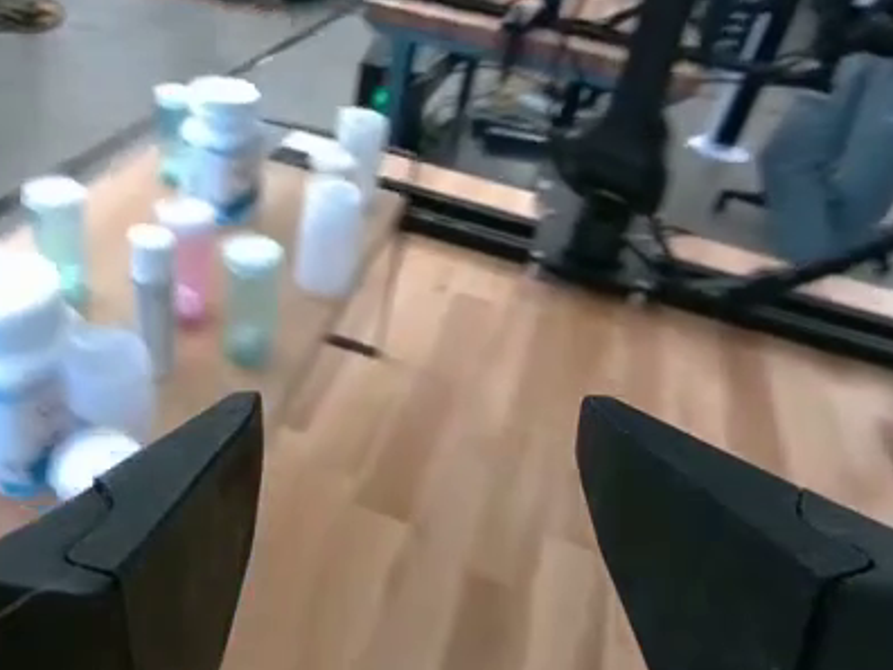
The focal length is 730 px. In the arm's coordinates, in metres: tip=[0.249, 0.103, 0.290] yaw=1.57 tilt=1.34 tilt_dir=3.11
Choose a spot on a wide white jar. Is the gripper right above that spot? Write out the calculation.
Wide white jar: pixel (3, 364)
Going straight down, the gripper lands: below the image
Gap right in the image ≈ -0.123 m
Gap up in the image ≈ 0.113 m
Image right, in the arm's axes = (cos(yaw), sin(yaw)) = (cos(1.57), sin(1.57)) = (0.001, 1.000)
Image up, in the arm's axes = (-sin(yaw), cos(yaw)) = (-1.000, 0.001)
Move = gap right × image right + gap up × image up = -0.123 × (0.001, 1.000) + 0.113 × (-1.000, 0.001) = (-0.113, -0.123) m
New position = tip + move = (0.249, 0.103) + (-0.113, -0.123) = (0.136, -0.020) m
Distance to move = √((-0.113)² + (-0.123)²) = 0.167 m
Lined up (within 0.02 m)? 0.167 ≥ 0.02, so no
